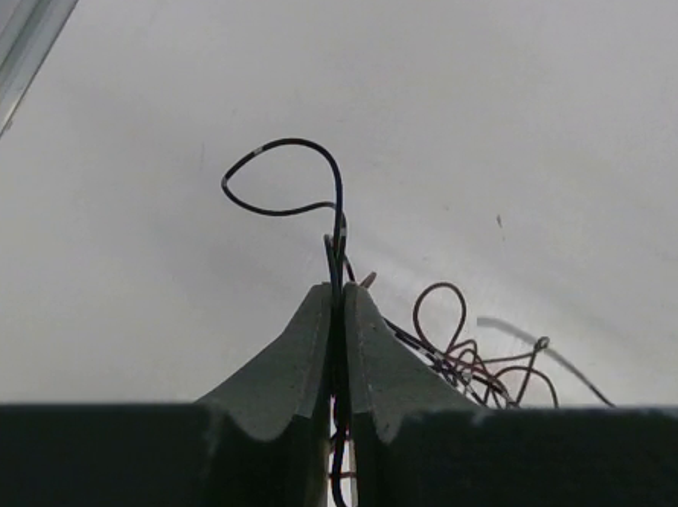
Between the spot at <364, 375> and the spot at <52, 344>, what's closest to the camera? spot at <364, 375>
What is the depth value of the spot at <221, 14>? [centimeters] Roughly is fine. Leave out the unit. 36
Identify whichever of the spot at <401, 402> and the spot at <28, 306> lies farther from the camera. spot at <28, 306>
Give the depth of the spot at <559, 151> relative to the camera. [centimeters] Roughly is fine. Leave out the unit. 36
Tell me how far into the scene the spot at <201, 166> sits, measured from the camera. [centimeters] Roughly is fine. Leave out the unit. 36
What's the 3D distance the spot at <52, 344> to the spot at <401, 402>? [centimeters] Roughly is fine. Leave out the unit. 34
